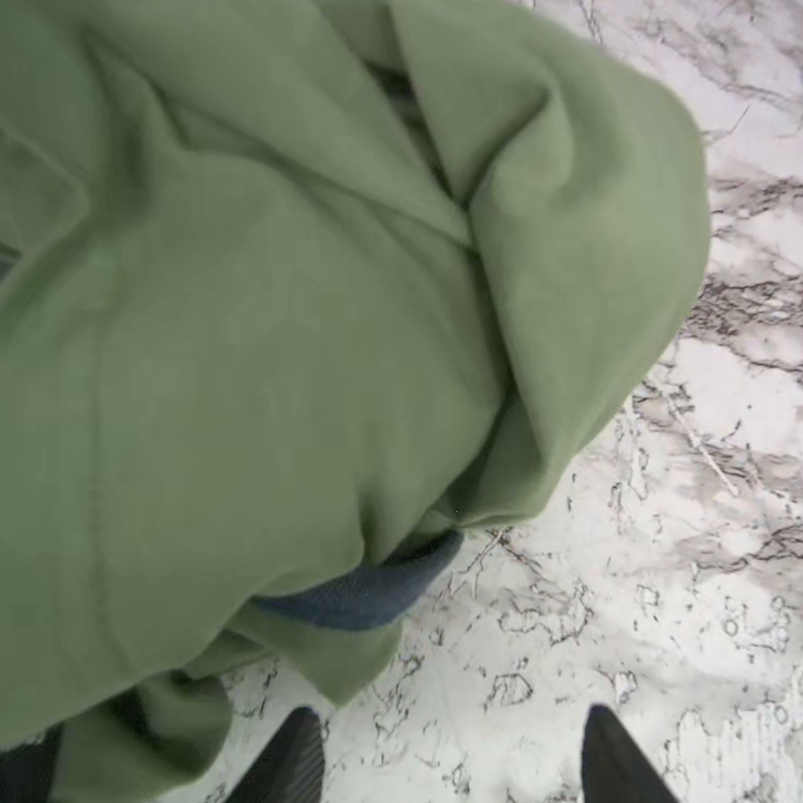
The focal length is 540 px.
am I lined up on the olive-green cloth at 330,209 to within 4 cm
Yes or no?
No.
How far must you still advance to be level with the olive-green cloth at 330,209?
Around 38 mm forward.
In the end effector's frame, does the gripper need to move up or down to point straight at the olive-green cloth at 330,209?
Move up.
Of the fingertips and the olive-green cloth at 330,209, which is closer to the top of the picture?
The olive-green cloth at 330,209 is nearer the top of the picture than the fingertips.
